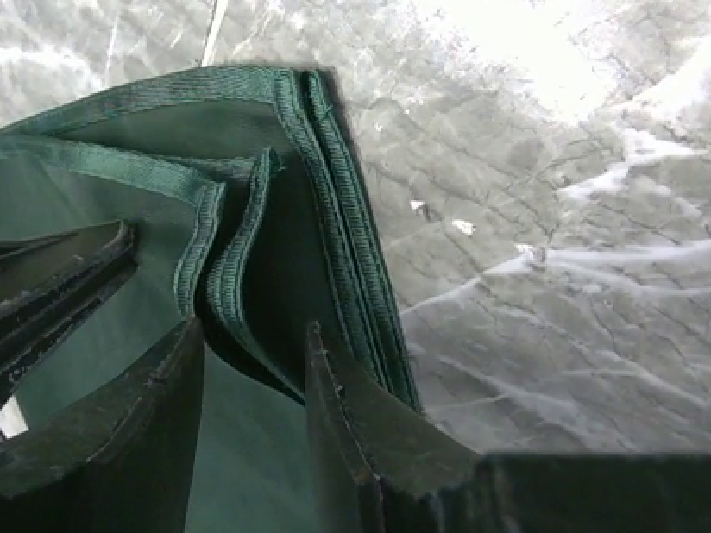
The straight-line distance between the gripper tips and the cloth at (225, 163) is 5 cm.
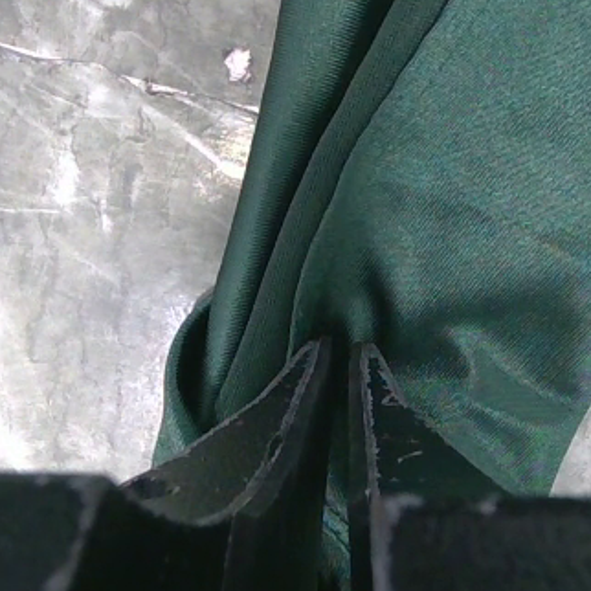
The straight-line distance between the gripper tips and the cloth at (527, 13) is 8 cm.
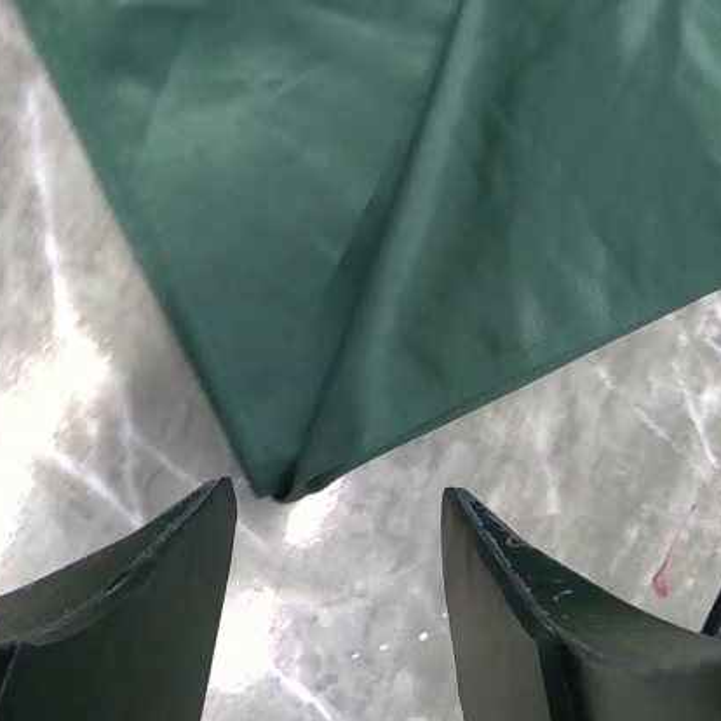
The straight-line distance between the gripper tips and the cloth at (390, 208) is 11 cm.
